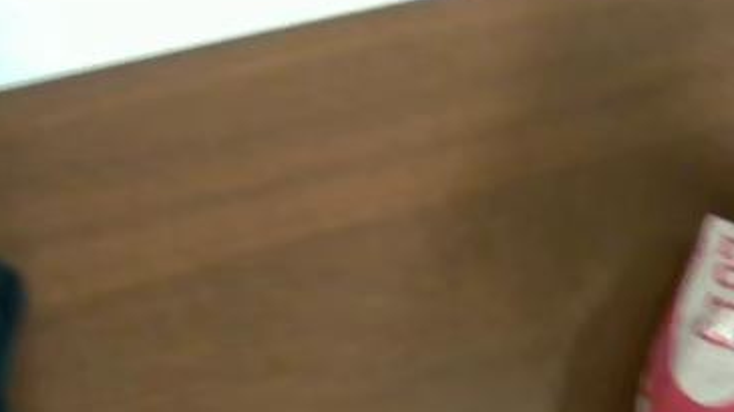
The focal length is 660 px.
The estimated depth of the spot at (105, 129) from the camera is forty-three centimetres.
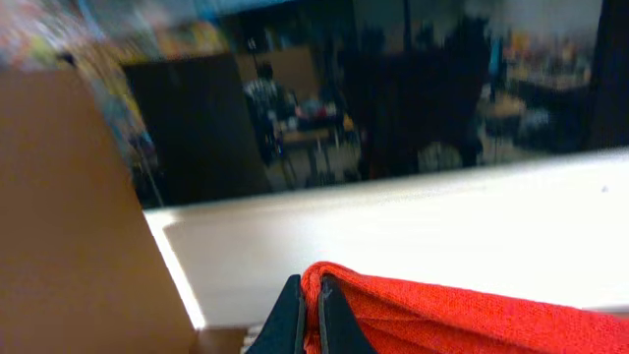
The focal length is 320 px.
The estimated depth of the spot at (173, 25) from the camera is seventy-three centimetres.
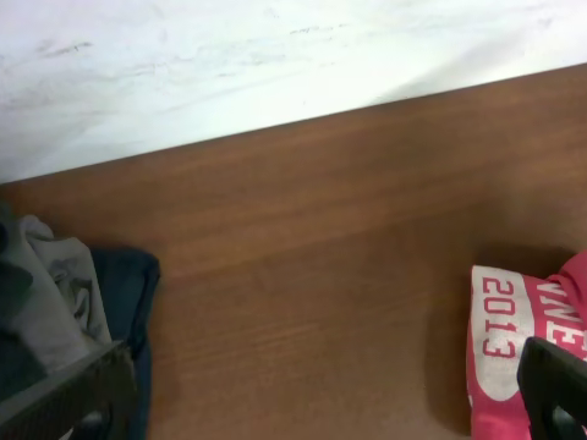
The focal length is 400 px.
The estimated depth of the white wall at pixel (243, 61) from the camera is thirty-six centimetres.
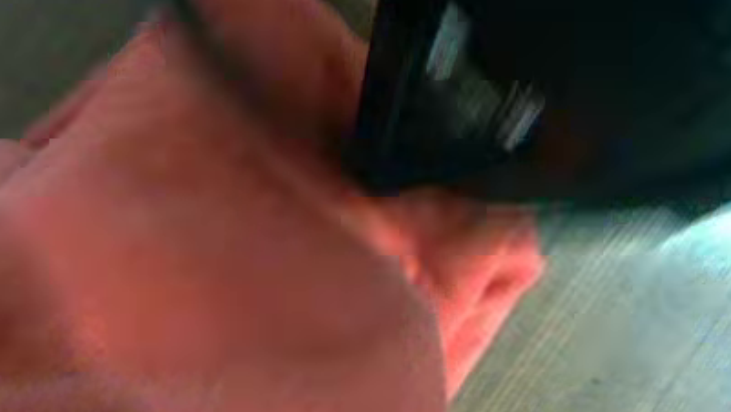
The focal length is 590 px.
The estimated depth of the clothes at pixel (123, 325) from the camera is thirteen centimetres.
